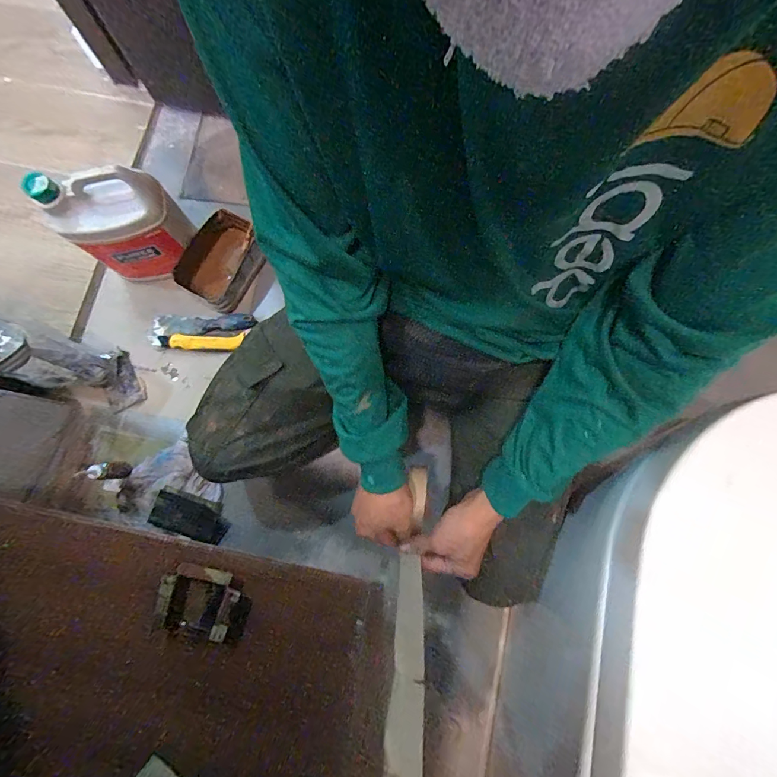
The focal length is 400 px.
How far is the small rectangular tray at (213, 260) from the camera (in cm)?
81.8
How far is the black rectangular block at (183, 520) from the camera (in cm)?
73.4
